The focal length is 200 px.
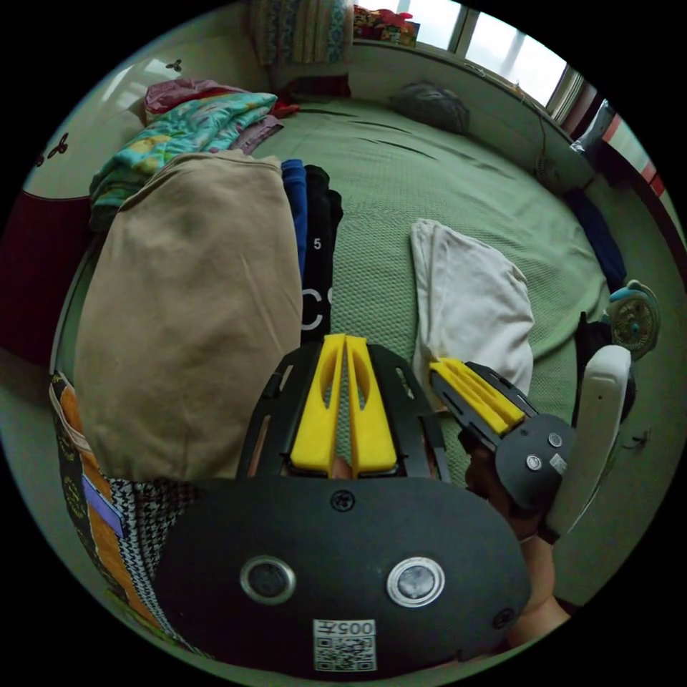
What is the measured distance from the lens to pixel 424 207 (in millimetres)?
412

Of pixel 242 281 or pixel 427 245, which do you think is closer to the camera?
pixel 242 281

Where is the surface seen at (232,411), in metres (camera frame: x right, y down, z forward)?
(-0.120, 0.067, 0.187)

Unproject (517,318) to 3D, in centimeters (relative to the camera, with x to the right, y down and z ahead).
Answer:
(37.9, -6.8, 34.5)

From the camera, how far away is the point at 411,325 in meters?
0.337

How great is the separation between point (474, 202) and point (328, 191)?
0.533 m

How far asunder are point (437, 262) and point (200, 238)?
37.4 cm

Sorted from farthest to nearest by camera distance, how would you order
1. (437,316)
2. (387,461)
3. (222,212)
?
1. (437,316)
2. (222,212)
3. (387,461)

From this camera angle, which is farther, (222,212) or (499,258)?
(499,258)

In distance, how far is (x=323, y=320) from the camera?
247 mm

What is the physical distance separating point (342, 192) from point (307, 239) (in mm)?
302

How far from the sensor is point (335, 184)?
41.0 cm

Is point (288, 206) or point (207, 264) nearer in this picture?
point (207, 264)

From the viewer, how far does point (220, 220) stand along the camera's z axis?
0.536ft

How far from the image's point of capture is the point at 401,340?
328 millimetres

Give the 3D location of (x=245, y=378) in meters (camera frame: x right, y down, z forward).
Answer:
(-0.102, 0.030, 0.186)

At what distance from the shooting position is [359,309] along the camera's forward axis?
331 millimetres

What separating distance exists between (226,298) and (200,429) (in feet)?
0.469

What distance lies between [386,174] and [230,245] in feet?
1.738

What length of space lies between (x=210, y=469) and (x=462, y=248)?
1.897 ft

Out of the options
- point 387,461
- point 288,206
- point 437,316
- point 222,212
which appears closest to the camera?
point 387,461

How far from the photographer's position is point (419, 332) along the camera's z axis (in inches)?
12.53

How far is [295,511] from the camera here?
0.044 meters
